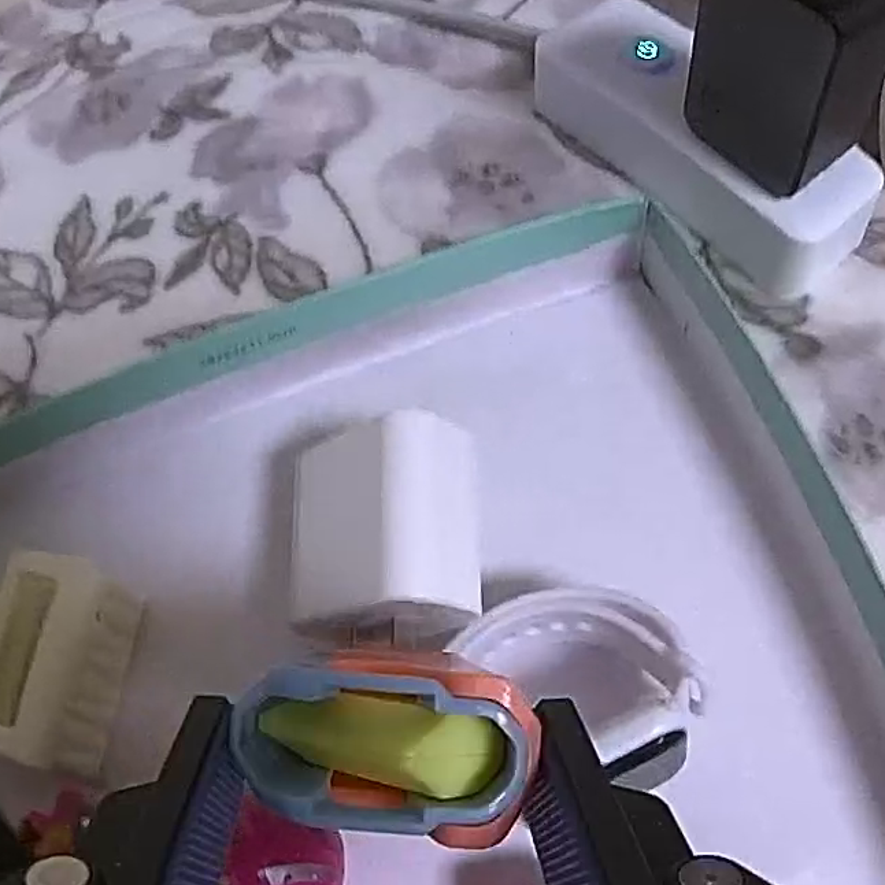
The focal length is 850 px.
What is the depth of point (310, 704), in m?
0.109
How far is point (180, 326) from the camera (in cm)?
25.5
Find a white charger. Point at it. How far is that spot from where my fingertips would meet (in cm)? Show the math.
Where the fingertips would meet: pixel (379, 728), depth ~ 12.9 cm
White charger: pixel (384, 548), depth ~ 18.4 cm
Ahead = object depth - fingertip depth = 18.4 - 12.9 = 5.5 cm
Right of the fingertips ~ 0.1 cm
Down from the fingertips ~ -2.5 cm
Distance = sqrt(ahead**2 + right**2 + down**2) = sqrt(5.5**2 + 0.1**2 + (-2.5)**2) = 6.0 cm
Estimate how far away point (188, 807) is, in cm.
9.3
